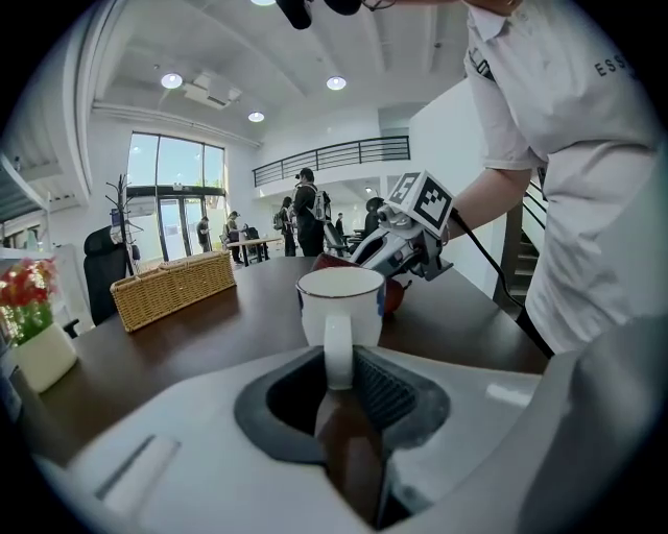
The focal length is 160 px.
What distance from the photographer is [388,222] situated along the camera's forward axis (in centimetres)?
23.1

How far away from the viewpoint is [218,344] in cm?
17.4

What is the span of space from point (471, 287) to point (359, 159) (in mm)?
4952

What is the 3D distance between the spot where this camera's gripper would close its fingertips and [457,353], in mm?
145

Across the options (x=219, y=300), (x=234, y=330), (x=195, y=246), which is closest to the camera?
(x=234, y=330)

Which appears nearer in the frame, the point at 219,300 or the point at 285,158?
the point at 219,300

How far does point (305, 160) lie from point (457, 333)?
576.6cm

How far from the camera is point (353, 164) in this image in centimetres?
414.7

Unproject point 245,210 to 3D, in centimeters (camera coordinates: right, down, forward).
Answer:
(-329.9, -211.5, 515.8)

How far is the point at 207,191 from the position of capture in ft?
13.10

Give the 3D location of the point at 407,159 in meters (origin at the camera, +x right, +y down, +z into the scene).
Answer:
(1.996, -2.996, 3.606)

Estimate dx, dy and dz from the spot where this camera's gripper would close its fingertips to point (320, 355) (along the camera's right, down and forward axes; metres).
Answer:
(-0.017, 0.001, -0.020)

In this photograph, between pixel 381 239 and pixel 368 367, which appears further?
pixel 381 239

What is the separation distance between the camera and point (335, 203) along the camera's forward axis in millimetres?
5518

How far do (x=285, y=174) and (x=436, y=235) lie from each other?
5.98 m

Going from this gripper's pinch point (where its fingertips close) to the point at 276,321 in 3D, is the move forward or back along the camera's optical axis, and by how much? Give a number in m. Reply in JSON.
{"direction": "forward", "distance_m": 0.125}

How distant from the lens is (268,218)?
18.930ft

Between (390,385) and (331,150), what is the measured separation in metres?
5.54

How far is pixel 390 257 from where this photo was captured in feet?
0.66

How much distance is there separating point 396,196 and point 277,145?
6.52 m

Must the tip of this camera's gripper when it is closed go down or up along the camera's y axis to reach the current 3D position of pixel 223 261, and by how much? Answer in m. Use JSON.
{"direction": "up", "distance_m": 0.070}

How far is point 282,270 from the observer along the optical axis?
55.1 centimetres

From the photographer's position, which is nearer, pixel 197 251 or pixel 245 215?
pixel 197 251

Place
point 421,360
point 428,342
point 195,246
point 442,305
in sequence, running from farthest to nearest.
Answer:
point 195,246
point 442,305
point 428,342
point 421,360

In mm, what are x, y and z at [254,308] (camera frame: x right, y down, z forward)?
(-158, 80, 281)

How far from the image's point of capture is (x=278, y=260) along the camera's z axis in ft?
2.47

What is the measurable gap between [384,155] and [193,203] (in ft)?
19.47
